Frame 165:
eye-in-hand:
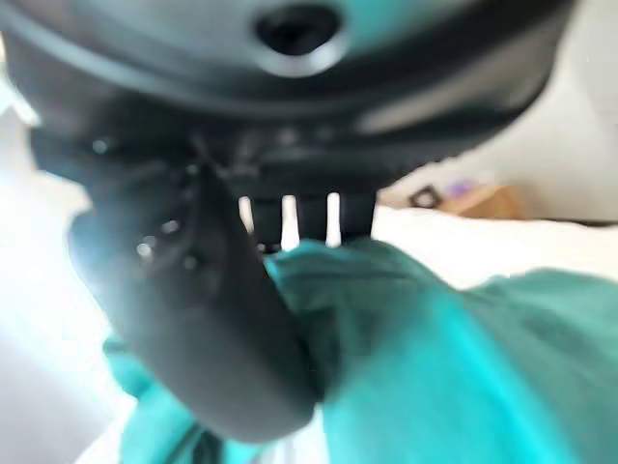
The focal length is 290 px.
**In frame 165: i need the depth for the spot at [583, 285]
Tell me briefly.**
The depth of the spot at [583, 285] is 0.136 meters.

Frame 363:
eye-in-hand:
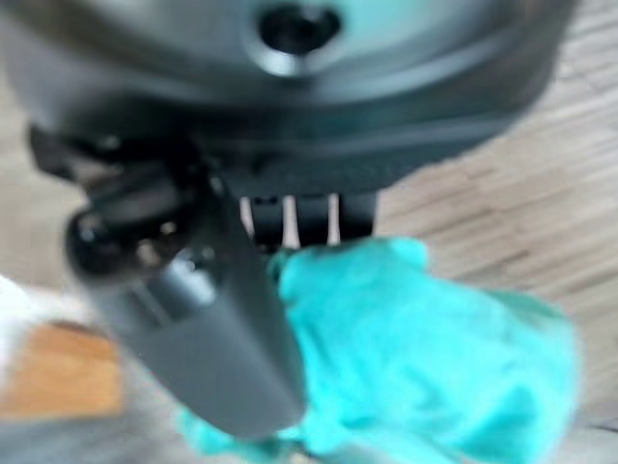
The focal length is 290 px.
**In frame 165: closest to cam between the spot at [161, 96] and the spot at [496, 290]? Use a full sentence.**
Of the spot at [161, 96] and the spot at [496, 290], the lower depth value goes to the spot at [161, 96].

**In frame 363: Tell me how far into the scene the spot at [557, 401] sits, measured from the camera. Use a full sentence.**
Measured from the camera, the spot at [557, 401] is 0.102 meters away.

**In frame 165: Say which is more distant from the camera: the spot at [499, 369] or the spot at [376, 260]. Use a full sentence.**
When the spot at [499, 369] and the spot at [376, 260] are compared by camera distance, the farther is the spot at [376, 260].

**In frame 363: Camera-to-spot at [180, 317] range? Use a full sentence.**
The distance between the camera and the spot at [180, 317] comes out to 0.062 meters.

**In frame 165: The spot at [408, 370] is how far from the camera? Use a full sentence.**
By my estimate, the spot at [408, 370] is 0.083 meters from the camera.

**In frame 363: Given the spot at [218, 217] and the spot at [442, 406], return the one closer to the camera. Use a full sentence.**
Between the spot at [218, 217] and the spot at [442, 406], the lens is nearest to the spot at [218, 217].

